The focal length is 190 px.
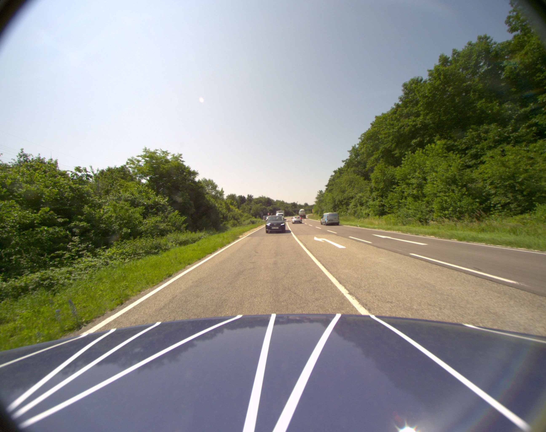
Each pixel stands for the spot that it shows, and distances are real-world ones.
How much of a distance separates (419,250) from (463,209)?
931cm

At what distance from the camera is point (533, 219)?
10701 mm

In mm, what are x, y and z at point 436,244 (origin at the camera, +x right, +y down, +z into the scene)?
(7901, 1290, 9335)

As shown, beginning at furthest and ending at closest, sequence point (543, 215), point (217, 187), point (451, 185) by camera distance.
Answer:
point (217, 187), point (451, 185), point (543, 215)

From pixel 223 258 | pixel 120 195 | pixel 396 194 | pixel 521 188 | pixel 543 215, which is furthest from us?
pixel 396 194

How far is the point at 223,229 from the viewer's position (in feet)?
89.7

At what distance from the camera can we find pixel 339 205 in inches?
1794

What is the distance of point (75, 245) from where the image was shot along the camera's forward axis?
7.37 meters

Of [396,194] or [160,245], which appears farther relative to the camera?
[396,194]

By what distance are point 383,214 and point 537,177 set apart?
13903mm

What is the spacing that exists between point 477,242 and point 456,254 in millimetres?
3501

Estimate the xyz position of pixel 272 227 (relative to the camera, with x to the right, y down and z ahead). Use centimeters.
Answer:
(-19, 90, 1751)

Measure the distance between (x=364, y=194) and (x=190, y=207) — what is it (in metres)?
27.6

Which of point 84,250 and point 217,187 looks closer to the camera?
point 84,250

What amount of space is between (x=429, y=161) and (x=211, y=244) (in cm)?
1925

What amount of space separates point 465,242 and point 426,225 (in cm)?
909

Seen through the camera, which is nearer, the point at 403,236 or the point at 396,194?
the point at 403,236

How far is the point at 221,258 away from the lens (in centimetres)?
817

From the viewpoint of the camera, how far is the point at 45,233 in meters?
6.29

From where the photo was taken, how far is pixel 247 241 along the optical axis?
13253mm

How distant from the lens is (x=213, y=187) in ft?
146

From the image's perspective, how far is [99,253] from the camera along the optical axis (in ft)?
27.2

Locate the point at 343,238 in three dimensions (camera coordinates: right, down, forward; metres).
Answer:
(4.86, 1.38, 13.43)
